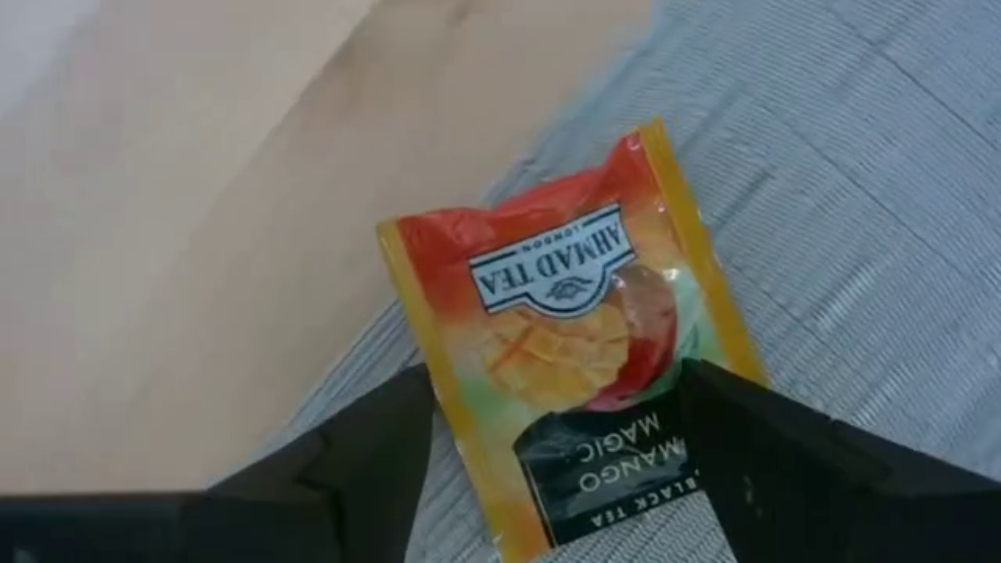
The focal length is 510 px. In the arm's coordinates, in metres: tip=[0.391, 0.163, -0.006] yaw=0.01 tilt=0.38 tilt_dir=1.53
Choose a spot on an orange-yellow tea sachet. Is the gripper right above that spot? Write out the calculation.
Orange-yellow tea sachet: at (563, 311)
Spot straight below the gripper: (551, 374)
Offset right in the picture: about 0.000 m
Offset up in the picture: about 0.014 m
Picture right, in the arm's axes = (cos(yaw), sin(yaw)) = (cos(0.01), sin(0.01)) = (1.000, 0.010)
Picture up, in the arm's axes = (-sin(yaw), cos(yaw)) = (-0.010, 1.000)
Move = offset right * picture right + offset up * picture up = 0.000 * (1.000, 0.010) + 0.014 * (-0.010, 1.000) = (0.000, 0.014) m
Target = tip + move = (0.391, 0.163) + (0.000, 0.014) = (0.391, 0.177) m
Length of the move = sqrt(0.000^2 + 0.014^2) = 0.014 m
Lined up (within 0.02 m)? 0.014 < 0.02, so yes
